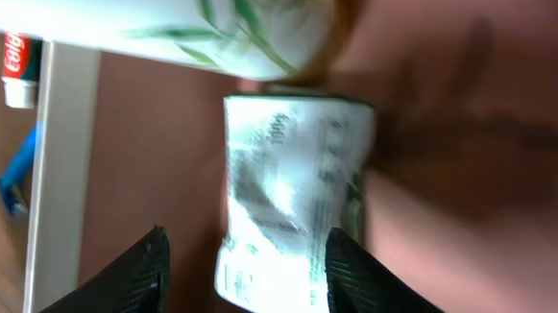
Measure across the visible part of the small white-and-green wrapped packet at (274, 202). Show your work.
Actual size ~ 5.0 cm
Edges: (226, 200), (359, 206)
Size in pixels = sqrt((359 - 226)**2 + (206 - 200)**2) = 133 px
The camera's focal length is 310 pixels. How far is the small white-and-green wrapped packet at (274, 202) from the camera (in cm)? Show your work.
Depth = focal length * actual size / size in pixels = 310 * 5.0 / 133 = 11.7 cm
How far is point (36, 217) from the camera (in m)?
0.083
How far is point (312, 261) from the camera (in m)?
0.108
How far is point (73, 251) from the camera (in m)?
0.093
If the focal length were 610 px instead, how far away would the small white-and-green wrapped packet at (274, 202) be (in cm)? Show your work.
Depth = focal length * actual size / size in pixels = 610 * 5.0 / 133 = 22.9 cm
